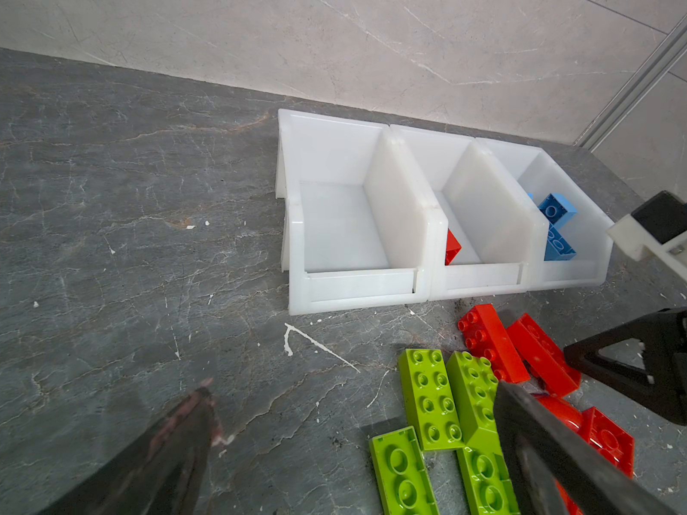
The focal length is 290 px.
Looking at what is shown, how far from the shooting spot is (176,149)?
32.8 cm

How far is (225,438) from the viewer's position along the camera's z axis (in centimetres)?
18.9

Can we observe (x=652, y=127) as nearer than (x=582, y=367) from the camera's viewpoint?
No

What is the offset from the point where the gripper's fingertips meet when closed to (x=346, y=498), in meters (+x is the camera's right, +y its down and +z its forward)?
(-0.002, 0.092, 0.088)

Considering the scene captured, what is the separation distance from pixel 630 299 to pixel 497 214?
0.236m

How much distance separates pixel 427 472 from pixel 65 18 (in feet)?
1.993

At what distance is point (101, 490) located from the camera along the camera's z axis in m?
0.066

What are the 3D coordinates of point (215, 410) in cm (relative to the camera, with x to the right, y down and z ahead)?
(-8.2, 9.3, 19.6)

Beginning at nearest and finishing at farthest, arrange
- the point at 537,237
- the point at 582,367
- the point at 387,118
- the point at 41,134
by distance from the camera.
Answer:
1. the point at 582,367
2. the point at 537,237
3. the point at 41,134
4. the point at 387,118

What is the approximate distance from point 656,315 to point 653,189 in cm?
65.1

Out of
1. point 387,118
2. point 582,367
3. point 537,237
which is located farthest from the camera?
point 387,118

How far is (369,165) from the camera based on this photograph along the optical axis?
338mm

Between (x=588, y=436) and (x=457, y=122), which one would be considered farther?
(x=457, y=122)

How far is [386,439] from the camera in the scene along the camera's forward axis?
19.8 centimetres

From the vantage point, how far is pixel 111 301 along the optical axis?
0.221 m

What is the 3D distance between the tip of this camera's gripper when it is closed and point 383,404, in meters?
0.139

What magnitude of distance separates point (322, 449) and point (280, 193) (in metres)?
0.227

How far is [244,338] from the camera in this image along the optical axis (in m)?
0.226

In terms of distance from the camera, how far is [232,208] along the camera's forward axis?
297 mm

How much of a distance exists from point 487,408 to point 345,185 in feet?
0.846

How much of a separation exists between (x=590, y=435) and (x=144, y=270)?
37.0 centimetres

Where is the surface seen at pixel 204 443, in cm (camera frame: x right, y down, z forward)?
(-4.5, 5.6, 9.8)

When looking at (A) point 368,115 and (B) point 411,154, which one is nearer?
(B) point 411,154

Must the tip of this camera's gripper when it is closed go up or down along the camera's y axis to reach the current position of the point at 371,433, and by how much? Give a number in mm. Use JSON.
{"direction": "down", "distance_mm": 69}

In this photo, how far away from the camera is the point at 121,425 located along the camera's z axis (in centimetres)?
18.3

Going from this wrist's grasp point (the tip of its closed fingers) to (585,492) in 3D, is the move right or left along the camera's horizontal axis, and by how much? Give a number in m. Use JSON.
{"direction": "right", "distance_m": 0.043}

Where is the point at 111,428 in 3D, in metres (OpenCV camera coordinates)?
(-0.135, 0.094, 0.180)
